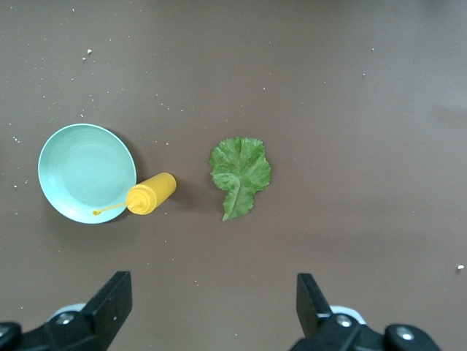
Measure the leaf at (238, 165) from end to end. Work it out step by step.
Real size ≈ 14.6 cm
Edge pixels: (231, 138), (251, 209)
Size in the image = √((251 - 231)² + (209 - 138)²) = 74 px
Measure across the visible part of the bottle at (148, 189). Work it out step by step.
Real size ≈ 4.5 cm
Edge pixels: (144, 180), (157, 206)
Size in the image = √((157 - 144)² + (206 - 180)²) = 29 px
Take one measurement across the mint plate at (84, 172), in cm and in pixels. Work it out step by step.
Real size ≈ 19.6 cm
Edge pixels: (67, 217), (104, 129)
Size in the image = √((104 - 67)² + (217 - 129)²) = 95 px
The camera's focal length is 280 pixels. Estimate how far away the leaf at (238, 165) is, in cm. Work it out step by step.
Depth = focal length · real size / size in the image = 280 · 14.6 / 74 = 55.2 cm
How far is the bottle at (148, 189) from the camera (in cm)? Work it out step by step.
Depth = focal length · real size / size in the image = 280 · 4.5 / 29 = 43.4 cm
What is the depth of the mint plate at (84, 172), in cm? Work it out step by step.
Depth = focal length · real size / size in the image = 280 · 19.6 / 95 = 57.8 cm
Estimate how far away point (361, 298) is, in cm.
59.2
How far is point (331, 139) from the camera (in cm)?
54.4
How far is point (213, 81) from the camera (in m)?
0.54
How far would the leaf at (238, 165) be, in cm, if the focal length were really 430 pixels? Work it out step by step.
Depth = focal length · real size / size in the image = 430 · 14.6 / 74 = 84.8 cm
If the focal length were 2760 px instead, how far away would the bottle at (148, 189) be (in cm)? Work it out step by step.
Depth = focal length · real size / size in the image = 2760 · 4.5 / 29 = 428.3 cm
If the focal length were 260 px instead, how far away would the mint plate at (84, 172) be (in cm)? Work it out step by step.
Depth = focal length · real size / size in the image = 260 · 19.6 / 95 = 53.6 cm
